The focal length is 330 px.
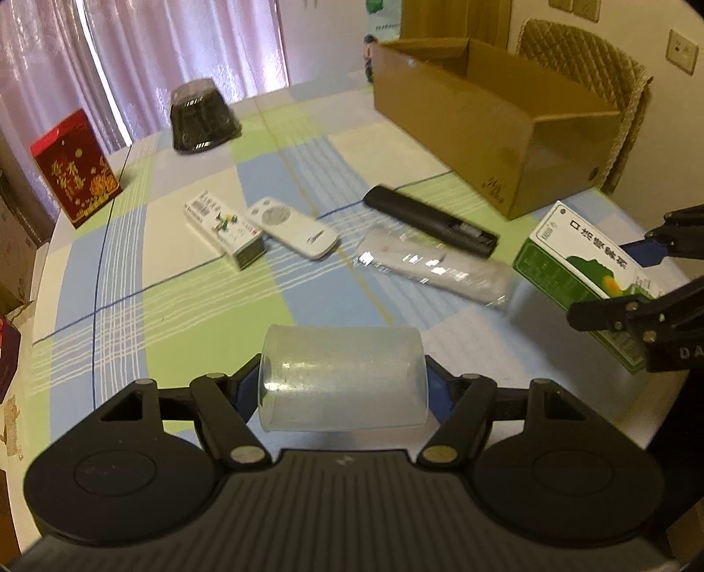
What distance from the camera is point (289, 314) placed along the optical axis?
0.928 ft

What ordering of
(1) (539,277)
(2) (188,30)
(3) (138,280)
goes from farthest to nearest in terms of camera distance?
1. (2) (188,30)
2. (3) (138,280)
3. (1) (539,277)

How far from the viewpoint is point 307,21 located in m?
0.885

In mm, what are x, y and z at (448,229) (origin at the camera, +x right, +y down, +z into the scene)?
(104, -51, 315)

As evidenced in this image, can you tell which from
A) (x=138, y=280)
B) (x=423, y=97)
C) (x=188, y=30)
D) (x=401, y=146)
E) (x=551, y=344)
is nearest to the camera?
(x=551, y=344)

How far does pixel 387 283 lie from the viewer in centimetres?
29.5

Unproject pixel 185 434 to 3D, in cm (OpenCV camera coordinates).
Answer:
(-12.2, 11.7, 21.0)

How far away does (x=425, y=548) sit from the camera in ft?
0.119

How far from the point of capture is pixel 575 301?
15.8 centimetres

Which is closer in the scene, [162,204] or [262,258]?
[262,258]

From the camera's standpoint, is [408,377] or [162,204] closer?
[408,377]

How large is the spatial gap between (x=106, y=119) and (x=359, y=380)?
1568mm

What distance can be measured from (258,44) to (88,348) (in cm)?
142.3

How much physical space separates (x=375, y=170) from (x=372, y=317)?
0.718ft

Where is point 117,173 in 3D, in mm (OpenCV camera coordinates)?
(-424, -200, 483)

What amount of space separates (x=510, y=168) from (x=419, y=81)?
17.8 cm

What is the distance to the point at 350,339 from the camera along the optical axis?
0.141 metres

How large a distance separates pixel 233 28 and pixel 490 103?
1339 mm

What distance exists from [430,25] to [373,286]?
30.64 inches

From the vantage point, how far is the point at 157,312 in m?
0.294

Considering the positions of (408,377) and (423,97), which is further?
(423,97)

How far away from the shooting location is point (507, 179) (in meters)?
0.305

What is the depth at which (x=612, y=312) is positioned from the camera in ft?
0.424
